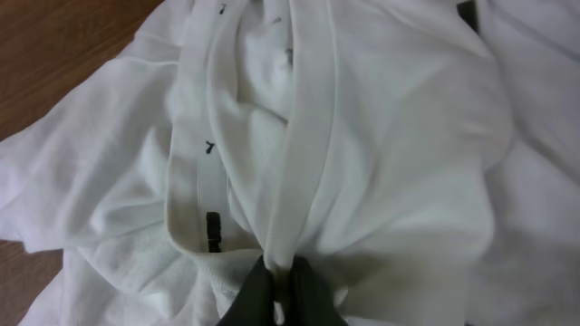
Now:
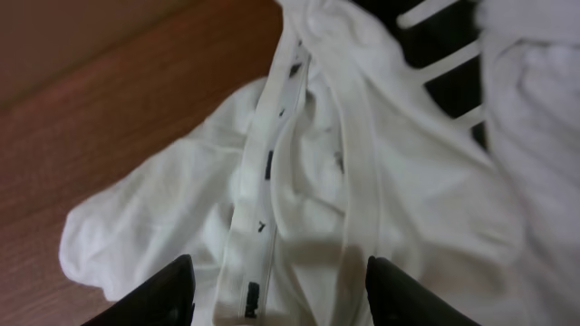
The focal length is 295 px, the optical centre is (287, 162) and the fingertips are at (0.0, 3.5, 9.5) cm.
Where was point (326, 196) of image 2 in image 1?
[275, 103]
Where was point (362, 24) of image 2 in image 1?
out of view
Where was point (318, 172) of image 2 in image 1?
[266, 75]
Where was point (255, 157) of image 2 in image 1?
[192, 66]
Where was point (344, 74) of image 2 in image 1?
out of view
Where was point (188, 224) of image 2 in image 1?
[117, 153]
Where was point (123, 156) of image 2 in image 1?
[50, 94]
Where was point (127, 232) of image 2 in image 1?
[44, 173]
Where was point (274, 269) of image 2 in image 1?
[231, 192]
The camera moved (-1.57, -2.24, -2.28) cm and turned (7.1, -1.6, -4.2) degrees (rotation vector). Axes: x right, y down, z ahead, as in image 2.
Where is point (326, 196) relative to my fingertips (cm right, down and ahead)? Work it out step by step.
Match in image 1: (275, 103)
Lens distortion: small
Without the rotation = (275, 103) rotated by (-7.1, 1.6, 4.2) degrees = (286, 140)
Parallax in y = 140 - 196 = -56 px
Pixels from centre = 140 - 162 = -22 px
Depth = (focal length · move down - pixels from centre · move ahead) / parallax = (295 · (-2.24) - (-22) · (-2.28)) / (-56) = (-660.8 - 50.16) / (-56) = -710.96 / (-56) = 12.7 cm
Right of the camera = (x - centre x) · depth / focal length = (326 - 287) · 12.7 / 295 = 1.7 cm
Down from the camera = (y - centre y) · depth / focal length = (196 - 162) · 12.7 / 295 = 1.5 cm
From the fingertips = (right, down, depth) - fingertips = (1.7, 1.5, 12.7) - (0.0, 3.5, 9.5) = (1.7, -2.0, 3.2) cm
Between the fingers? no
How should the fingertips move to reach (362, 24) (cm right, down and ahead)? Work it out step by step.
Match in image 1: out of view, so can't triangulate
Depth ≈ 14.5 cm
Right of the camera = (x - centre x) · depth / focal length = (362 - 287) · 14.5 / 295 = 3.7 cm
Down from the camera = (y - centre y) · depth / focal length = (24 - 162) · 14.5 / 295 = -6.8 cm
From the fingertips = (right, down, depth) - fingertips = (3.7, -6.8, 14.5) - (0.0, 3.5, 9.5) = (3.7, -10.3, 5.0) cm
Between the fingers? no
